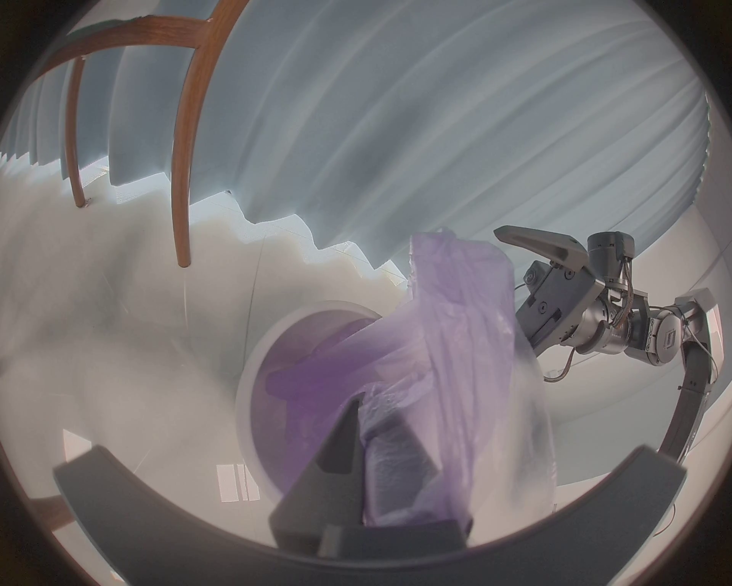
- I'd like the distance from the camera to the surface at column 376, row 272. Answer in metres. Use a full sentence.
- The distance between the lens and the surface at column 376, row 272 is 0.737 m.
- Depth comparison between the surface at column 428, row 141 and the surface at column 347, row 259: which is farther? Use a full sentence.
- Between the surface at column 428, row 141 and the surface at column 347, row 259, the greater distance from the camera belongs to the surface at column 347, row 259.
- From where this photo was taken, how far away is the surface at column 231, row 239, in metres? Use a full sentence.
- The surface at column 231, row 239 is at a depth of 0.407 m.
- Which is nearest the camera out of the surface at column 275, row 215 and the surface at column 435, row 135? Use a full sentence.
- Of the surface at column 275, row 215 and the surface at column 435, row 135, nearest the camera position is the surface at column 435, row 135.
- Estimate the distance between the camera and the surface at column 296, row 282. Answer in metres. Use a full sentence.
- The scene depth at the surface at column 296, row 282 is 0.483 m.
